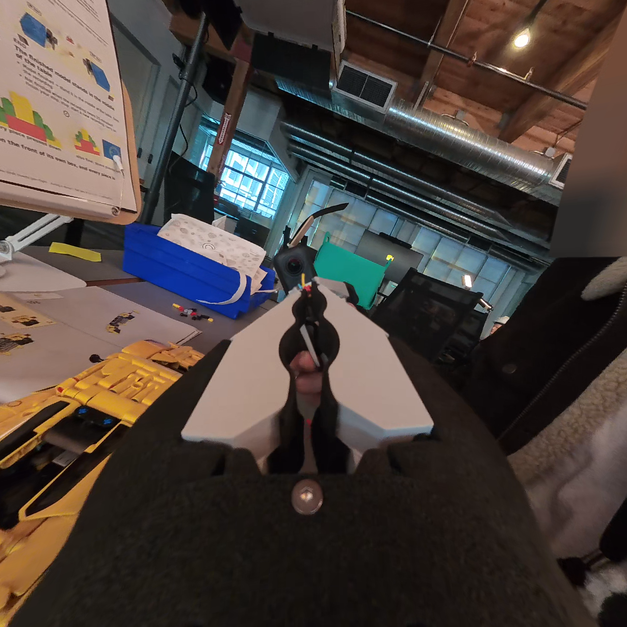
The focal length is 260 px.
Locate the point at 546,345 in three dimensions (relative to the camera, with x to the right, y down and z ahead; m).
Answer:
(0.247, 0.034, 0.279)

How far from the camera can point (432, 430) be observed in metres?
0.065

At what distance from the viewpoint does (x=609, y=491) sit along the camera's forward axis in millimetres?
199

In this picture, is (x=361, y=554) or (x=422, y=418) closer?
(x=361, y=554)

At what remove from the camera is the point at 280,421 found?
6.9 cm

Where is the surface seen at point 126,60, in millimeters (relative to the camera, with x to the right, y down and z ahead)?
(-2523, -3403, 3544)

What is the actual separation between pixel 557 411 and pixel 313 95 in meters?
4.145

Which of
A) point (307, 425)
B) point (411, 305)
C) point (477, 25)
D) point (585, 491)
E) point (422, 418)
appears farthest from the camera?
point (477, 25)

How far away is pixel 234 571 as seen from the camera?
41 mm

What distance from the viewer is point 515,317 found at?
13.89 inches

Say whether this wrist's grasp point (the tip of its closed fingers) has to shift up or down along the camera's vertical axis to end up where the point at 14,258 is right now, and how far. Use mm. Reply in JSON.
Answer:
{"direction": "up", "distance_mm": 71}

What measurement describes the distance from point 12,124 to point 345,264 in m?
1.284

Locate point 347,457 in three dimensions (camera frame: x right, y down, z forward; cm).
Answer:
(3.2, 13.6, 24.7)

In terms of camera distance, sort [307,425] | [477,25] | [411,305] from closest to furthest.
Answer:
[307,425] < [411,305] < [477,25]

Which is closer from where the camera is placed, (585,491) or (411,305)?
(585,491)

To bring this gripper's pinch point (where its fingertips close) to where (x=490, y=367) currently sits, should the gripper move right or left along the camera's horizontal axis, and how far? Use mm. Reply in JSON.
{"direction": "right", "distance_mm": 227}

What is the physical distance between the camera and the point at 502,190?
4.473m

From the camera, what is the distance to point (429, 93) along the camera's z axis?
351.8cm

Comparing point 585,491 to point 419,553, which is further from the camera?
point 585,491

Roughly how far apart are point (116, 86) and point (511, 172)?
4.061m

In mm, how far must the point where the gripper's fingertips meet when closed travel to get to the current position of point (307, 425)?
235

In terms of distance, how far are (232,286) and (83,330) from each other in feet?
0.834

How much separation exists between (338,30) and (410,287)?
1.095 meters

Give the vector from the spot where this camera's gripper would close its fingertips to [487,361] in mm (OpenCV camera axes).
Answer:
(230, 77, 196)

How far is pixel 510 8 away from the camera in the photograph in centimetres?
231.8

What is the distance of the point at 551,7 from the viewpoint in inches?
86.71

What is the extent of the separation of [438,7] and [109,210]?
12.687ft
